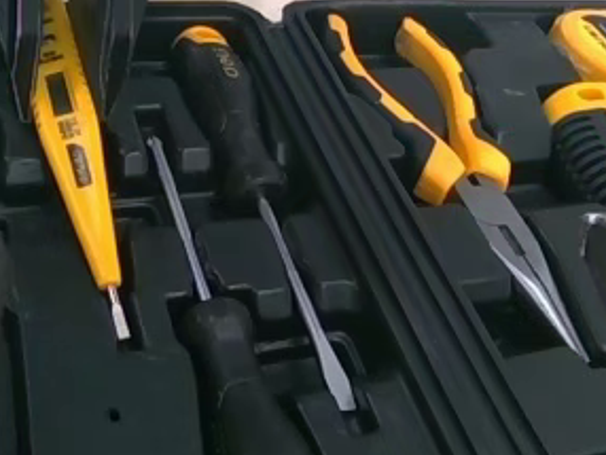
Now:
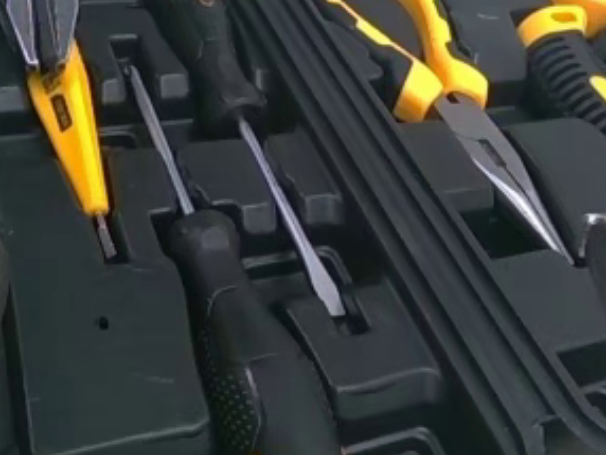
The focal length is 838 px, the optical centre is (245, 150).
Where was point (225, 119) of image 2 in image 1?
[245, 197]
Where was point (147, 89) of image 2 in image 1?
[169, 163]
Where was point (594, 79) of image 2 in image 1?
out of view
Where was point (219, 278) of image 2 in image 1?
[231, 370]
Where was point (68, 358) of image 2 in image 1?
[78, 452]
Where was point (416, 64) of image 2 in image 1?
[439, 143]
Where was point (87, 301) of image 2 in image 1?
[99, 390]
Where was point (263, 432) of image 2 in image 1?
out of view
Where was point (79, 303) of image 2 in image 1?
[91, 393]
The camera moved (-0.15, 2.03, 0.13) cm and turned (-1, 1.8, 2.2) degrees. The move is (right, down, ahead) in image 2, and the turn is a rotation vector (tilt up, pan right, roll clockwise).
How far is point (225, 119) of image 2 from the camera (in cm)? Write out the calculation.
Match in image 1: (245, 197)
Lens distortion: small
Corrected for the turn = (245, 197) rotated by (1, -1.8, -2.2) degrees = (220, 183)
Shift in y = 183 - 119 = 64 px
Pixels from centre = 183 - 150 = 33 px
Depth = (focal length · move down - pixels from centre · move ahead) / shift = (838 · 2.03 - 33 · 0.13) / 64 = (1701.14 - 4.29) / 64 = 1696.85 / 64 = 26.5 cm
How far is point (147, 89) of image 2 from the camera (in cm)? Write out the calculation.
Match in image 1: (169, 163)
Lens distortion: small
Corrected for the turn = (169, 163) rotated by (1, -1.8, -2.2) degrees = (143, 152)
Shift in y = 152 - 89 = 63 px
Pixels from centre = 152 - 150 = 2 px
Depth = (focal length · move down - pixels from centre · move ahead) / shift = (838 · 2.03 - 2 · 0.13) / 63 = (1701.14 - 0.26) / 63 = 1700.88 / 63 = 27.0 cm
